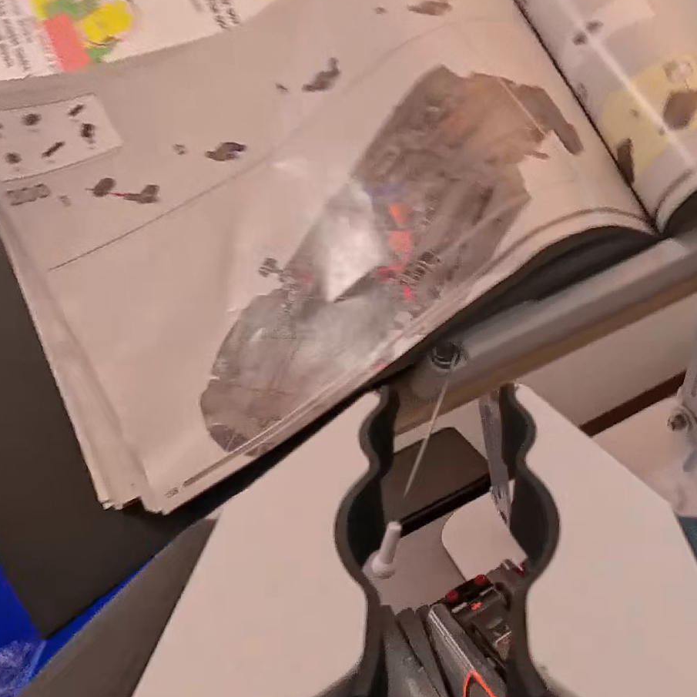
Give the range difference of point x=81, y=139 relative to point x=424, y=668.
It's 2.7 in deeper.
Give the range difference of point x=286, y=61 relative to point x=584, y=594.
It's 9.6 in deeper.
Find the depth of the open instruction book at x=351, y=166.
Roughly 11.0 in.
How far away from the viewer does point x=544, y=75 sit?
That's 11.2 in.
How far into the scene is point x=287, y=379, counting from the camera?
10.0 in.
Give me the range from the camera to point x=75, y=497.
Maybe 10.9 in.
Find the real distance, not the image one, between point x=81, y=139 and the open instruction book at x=351, y=166.
Straight line: 4.9 in.
